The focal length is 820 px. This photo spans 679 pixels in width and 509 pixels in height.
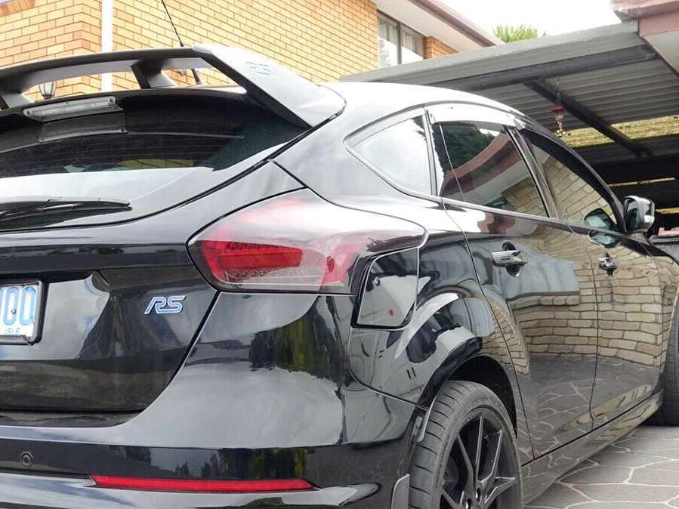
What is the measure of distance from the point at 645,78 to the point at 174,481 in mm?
8565

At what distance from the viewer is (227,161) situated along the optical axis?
2057 mm

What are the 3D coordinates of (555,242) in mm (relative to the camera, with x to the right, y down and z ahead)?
(849, -46, 3241)

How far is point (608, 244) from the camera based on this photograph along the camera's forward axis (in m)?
3.91

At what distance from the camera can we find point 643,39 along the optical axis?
7.02 m

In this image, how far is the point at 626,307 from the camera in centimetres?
382

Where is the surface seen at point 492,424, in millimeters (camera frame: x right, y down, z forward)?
(465, 519, 2511)

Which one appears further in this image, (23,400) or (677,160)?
(677,160)

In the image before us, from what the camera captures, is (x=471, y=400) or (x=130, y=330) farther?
(x=471, y=400)

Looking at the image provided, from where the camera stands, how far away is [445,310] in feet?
7.35

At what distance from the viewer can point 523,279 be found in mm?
2807

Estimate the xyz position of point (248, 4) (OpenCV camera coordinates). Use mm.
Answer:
(-1119, -3090, 10148)

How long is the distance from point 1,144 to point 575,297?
2.13m

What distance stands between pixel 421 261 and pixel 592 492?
213 cm

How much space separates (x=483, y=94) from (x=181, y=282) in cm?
845

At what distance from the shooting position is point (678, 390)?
4.87 meters

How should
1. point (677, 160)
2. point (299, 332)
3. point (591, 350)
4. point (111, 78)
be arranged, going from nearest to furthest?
point (299, 332) < point (591, 350) < point (111, 78) < point (677, 160)

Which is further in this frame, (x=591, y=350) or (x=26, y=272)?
(x=591, y=350)

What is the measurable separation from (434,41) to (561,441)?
12.6 m

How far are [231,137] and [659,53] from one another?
6.20 meters

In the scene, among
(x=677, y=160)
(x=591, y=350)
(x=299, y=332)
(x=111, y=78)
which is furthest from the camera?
(x=677, y=160)

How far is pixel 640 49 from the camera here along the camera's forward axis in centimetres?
733

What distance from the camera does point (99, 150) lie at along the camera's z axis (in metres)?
2.23
